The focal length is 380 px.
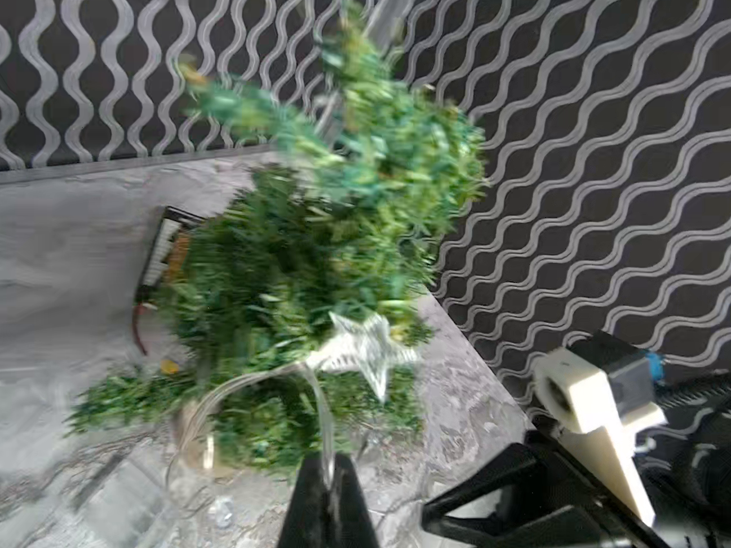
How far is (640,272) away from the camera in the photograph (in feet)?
1.93

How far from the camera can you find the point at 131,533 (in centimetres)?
32.8

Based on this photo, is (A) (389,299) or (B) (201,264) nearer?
(A) (389,299)

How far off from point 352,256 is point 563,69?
0.58 metres

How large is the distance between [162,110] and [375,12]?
43.4 cm

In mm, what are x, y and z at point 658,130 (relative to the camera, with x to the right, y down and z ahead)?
(384, -178, 532)

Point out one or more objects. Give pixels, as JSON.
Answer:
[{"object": "string lights", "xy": [327, 427]}]

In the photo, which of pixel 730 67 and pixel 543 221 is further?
pixel 543 221

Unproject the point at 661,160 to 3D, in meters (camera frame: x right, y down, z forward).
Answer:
(0.392, -0.142, 0.539)

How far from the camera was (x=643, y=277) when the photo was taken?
58.9cm

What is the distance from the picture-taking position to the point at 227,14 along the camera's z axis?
52.1 cm

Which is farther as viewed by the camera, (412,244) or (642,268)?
(642,268)

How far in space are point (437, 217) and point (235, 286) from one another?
13.7cm

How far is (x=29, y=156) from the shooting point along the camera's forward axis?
46.7 centimetres

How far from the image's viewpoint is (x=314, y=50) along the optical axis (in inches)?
27.02

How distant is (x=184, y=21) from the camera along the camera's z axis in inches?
19.13

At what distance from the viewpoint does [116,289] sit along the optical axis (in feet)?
1.42

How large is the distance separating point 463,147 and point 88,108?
0.55 metres
